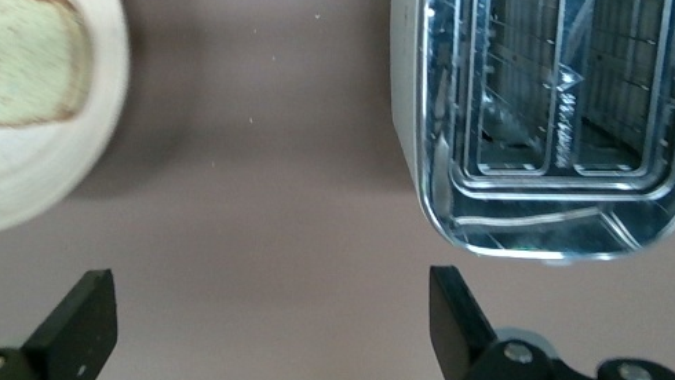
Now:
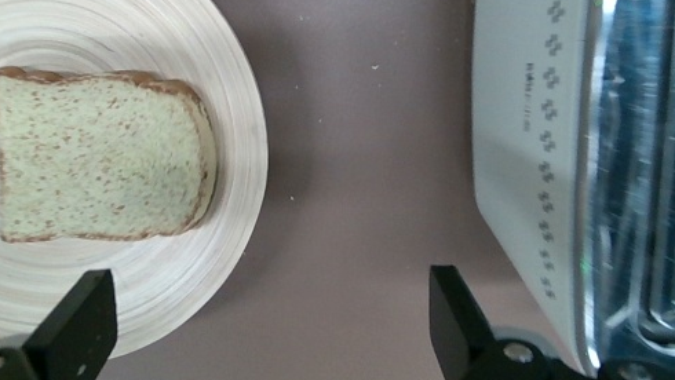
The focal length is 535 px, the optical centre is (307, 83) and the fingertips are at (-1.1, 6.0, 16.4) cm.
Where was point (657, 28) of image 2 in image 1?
out of view
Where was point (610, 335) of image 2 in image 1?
[436, 184]
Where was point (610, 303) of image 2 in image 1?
[435, 161]
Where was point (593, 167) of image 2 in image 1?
[425, 71]
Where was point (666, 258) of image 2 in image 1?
[471, 131]
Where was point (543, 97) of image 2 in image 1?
[409, 28]
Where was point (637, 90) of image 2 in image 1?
[449, 17]
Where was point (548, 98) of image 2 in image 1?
[410, 28]
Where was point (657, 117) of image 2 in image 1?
[463, 36]
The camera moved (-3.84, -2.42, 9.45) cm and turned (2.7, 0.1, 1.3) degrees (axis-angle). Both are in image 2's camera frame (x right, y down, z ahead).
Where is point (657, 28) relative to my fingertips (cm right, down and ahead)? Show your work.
In image 1: out of view, so can't triangulate
Depth by eye ~ 17.1 cm
Right of the camera = (x - centre x) * depth / focal length = (657 - 307) * 17.1 / 535 = 11.2 cm
Down from the camera = (y - centre y) * depth / focal length = (28 - 83) * 17.1 / 535 = -1.8 cm
Offset = (right, down, depth) - fingertips = (11.2, -1.8, 17.1) - (-1.1, 6.0, 16.4) = (12.3, -7.8, 0.7) cm
Between the fingers? no
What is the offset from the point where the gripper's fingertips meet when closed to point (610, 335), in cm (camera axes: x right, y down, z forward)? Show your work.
In image 1: (436, 184)
Lens distortion: small
Without the rotation = (436, 184) rotated by (-2.7, -0.1, -1.3) degrees = (439, 207)
Disparity in x = 439 - 610 = -171 px
Pixels from centre = 439 - 307 = 132 px
Depth = (focal length * move right - pixels from centre * move ahead) / disparity = (535 * (-3.84) - 132 * 9.45) / (-171) = (-2054.4 - 1247.4) / (-171) = -3301.8 / (-171) = 19.3 cm
Right of the camera ~ 11.1 cm
Down from the camera ~ 9.2 cm
Offset = (right, down, depth) - fingertips = (11.1, 9.2, 19.3) - (-1.1, 6.0, 16.4) = (12.2, 3.2, 2.9) cm
Between the fingers? no
